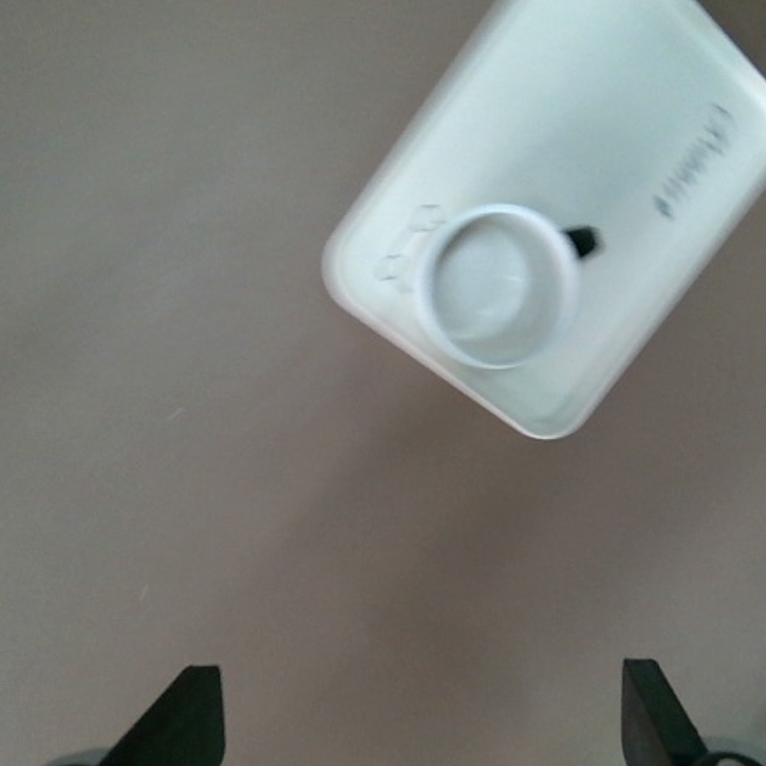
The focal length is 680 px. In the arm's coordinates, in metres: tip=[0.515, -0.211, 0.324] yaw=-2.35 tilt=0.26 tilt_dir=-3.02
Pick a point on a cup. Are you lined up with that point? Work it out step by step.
Cup: at (504, 285)
Spot straight below the gripper: (357, 397)
Gap right in the image ~ 0.108 m
Gap up in the image ~ 0.074 m
Image right, in the arm's axes = (cos(yaw), sin(yaw)) = (cos(-2.35), sin(-2.35)) = (-0.703, -0.711)
Image up, in the arm's axes = (-sin(yaw), cos(yaw)) = (0.711, -0.703)
Move = gap right * image right + gap up * image up = 0.108 * (-0.703, -0.711) + 0.074 * (0.711, -0.703) = (-0.023, -0.129) m
New position = tip + move = (0.515, -0.211) + (-0.023, -0.129) = (0.492, -0.340) m
Length of the move = sqrt((-0.023)**2 + (-0.129)**2) = 0.131 m
Lined up (within 0.02 m)? 0.131 >= 0.02, so no
